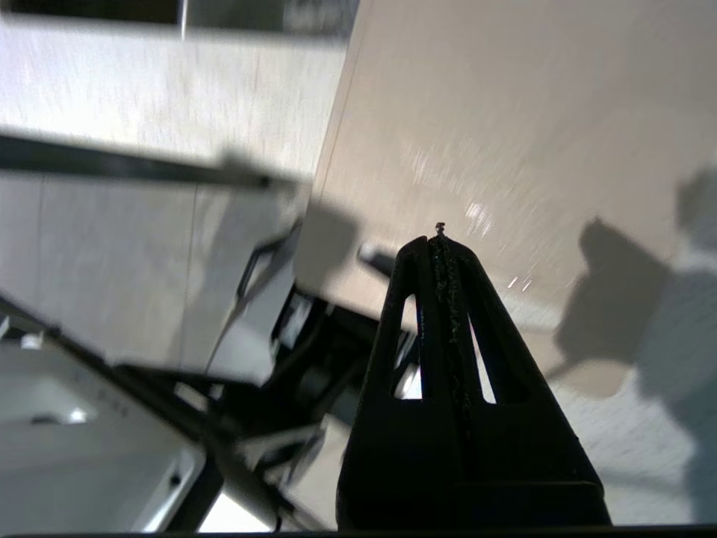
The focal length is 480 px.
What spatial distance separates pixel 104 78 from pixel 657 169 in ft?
1.473

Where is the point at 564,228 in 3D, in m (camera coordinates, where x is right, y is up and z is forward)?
(0.132, 0.026, 0.300)

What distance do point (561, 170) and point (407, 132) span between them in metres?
0.107

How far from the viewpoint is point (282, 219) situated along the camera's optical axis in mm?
1375

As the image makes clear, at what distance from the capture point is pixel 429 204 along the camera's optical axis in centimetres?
33.4

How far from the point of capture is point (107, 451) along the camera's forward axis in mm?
367

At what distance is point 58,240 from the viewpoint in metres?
1.671

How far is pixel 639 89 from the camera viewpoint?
0.274 metres

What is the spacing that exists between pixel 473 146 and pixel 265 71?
177mm

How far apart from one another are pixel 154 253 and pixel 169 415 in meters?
1.168

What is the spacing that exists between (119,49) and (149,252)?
119.4 cm

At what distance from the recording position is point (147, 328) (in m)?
1.520

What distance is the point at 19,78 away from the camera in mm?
477

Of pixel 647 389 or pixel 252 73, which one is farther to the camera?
pixel 252 73

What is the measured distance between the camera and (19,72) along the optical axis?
0.475 metres

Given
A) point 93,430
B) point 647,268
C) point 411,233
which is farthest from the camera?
point 93,430

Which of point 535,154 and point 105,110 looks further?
point 105,110

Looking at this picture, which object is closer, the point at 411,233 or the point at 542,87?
the point at 542,87

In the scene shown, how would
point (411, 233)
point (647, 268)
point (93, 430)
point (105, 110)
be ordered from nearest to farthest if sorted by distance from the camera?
1. point (647, 268)
2. point (411, 233)
3. point (93, 430)
4. point (105, 110)

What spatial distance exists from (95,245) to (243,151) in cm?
142.0

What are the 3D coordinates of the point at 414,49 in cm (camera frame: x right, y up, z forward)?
(3.9, 15.0, 32.7)

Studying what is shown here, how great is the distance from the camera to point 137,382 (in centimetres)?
50.0

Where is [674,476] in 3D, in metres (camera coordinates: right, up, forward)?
(0.202, -0.132, 0.290)
